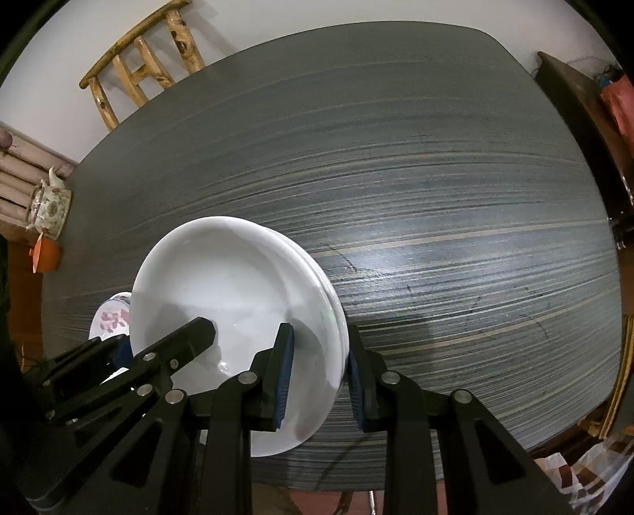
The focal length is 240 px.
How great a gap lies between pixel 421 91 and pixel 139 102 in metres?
0.645

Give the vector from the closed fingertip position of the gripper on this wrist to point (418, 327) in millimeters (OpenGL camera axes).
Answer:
(69, -5, -24)

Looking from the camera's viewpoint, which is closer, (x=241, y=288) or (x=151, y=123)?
(x=241, y=288)

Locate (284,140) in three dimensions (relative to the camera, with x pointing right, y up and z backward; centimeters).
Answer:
(-3.0, 11.6, -20.4)

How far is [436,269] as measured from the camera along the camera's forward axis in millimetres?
157

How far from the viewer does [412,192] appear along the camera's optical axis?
0.556 ft

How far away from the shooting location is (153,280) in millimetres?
108

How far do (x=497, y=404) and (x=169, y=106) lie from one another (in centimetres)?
54.4

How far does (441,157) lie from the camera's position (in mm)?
168

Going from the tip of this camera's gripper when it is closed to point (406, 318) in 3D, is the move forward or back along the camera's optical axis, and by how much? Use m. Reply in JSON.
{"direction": "forward", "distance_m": 0.027}

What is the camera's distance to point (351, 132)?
19.0cm

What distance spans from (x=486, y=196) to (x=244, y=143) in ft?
0.742

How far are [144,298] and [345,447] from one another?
17.1 centimetres

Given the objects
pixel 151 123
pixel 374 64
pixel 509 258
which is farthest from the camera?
pixel 151 123

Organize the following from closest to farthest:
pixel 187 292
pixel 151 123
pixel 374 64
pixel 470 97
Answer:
pixel 187 292 → pixel 470 97 → pixel 374 64 → pixel 151 123

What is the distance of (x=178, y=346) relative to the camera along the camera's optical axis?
3.90 inches

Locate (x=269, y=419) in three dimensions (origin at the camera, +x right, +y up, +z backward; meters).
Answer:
(-0.014, -0.045, -0.060)

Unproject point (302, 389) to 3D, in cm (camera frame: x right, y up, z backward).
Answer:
(-0.6, -5.9, -10.7)

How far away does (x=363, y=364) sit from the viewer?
82mm

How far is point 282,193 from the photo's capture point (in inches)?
7.62

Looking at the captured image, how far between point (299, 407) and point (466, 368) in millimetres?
123

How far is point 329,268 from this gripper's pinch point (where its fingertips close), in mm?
57

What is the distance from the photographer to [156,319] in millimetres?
112

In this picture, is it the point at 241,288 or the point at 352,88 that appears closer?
the point at 241,288

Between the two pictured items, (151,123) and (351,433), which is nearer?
(351,433)

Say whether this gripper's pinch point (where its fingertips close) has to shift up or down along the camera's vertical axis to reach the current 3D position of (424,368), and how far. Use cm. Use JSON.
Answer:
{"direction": "down", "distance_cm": 3.4}

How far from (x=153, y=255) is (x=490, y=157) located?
0.257 metres
